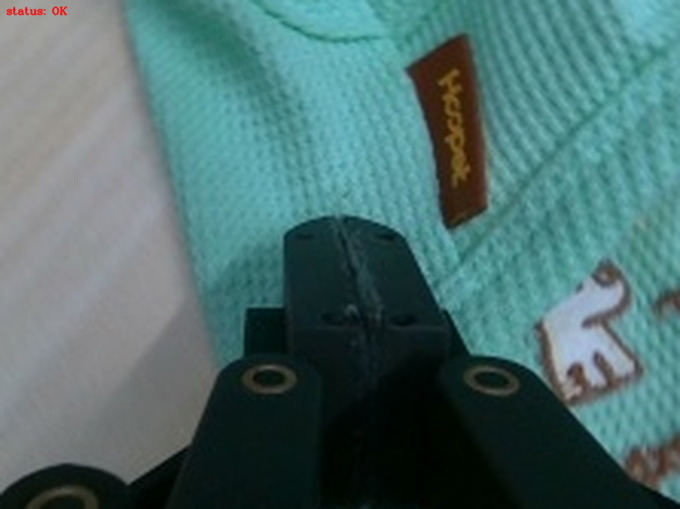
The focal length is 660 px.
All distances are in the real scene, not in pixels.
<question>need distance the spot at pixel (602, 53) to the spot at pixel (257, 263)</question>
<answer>Roughly 72mm</answer>
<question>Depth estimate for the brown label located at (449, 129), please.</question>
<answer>Roughly 104mm</answer>
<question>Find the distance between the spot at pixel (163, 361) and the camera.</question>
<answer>Roughly 109mm</answer>
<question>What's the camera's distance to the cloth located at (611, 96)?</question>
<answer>Roughly 119mm</answer>
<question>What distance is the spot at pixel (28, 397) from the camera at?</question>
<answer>Roughly 105mm</answer>
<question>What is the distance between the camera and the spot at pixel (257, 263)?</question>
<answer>Roughly 98mm</answer>
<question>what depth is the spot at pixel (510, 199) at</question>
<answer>Roughly 113mm</answer>
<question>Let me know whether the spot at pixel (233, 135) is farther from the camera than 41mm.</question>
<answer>Yes</answer>
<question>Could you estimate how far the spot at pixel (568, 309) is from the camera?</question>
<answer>Roughly 118mm</answer>
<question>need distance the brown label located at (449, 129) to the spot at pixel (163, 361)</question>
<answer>Roughly 60mm</answer>
